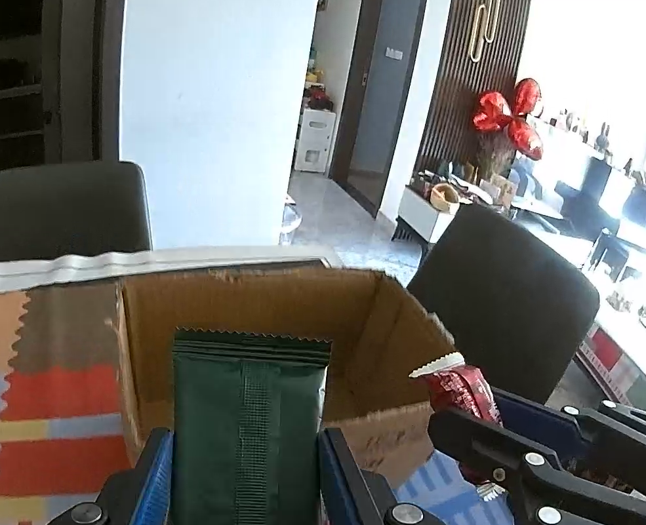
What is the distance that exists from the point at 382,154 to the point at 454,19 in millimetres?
1488

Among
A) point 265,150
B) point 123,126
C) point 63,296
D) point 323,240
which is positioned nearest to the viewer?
point 63,296

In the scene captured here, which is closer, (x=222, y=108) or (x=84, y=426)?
(x=84, y=426)

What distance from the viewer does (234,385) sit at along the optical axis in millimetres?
117

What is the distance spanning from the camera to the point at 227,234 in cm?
148.3

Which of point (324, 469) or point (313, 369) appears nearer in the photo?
point (324, 469)

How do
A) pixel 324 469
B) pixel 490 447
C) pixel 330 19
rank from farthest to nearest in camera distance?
pixel 330 19 → pixel 490 447 → pixel 324 469

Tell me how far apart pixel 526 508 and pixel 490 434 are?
0.035m

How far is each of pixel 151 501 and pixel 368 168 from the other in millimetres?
3678

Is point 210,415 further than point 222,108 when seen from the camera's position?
No

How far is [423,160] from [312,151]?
1.340m

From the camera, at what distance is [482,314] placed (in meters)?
0.760

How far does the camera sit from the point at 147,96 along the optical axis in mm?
1106

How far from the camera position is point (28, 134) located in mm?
2398

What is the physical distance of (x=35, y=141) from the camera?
2444 mm

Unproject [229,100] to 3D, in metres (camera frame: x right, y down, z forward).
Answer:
(-0.280, -0.541, 1.225)

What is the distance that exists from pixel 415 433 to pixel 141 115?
1.226 m

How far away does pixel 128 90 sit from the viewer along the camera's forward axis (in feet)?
3.515

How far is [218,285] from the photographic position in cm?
30.1

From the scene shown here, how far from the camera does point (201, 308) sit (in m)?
0.306

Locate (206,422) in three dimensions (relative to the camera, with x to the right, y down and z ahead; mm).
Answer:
(-33, 46, 107)

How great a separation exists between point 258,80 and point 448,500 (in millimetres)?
1262

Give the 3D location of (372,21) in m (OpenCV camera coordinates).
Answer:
(0.518, -2.107, 3.050)
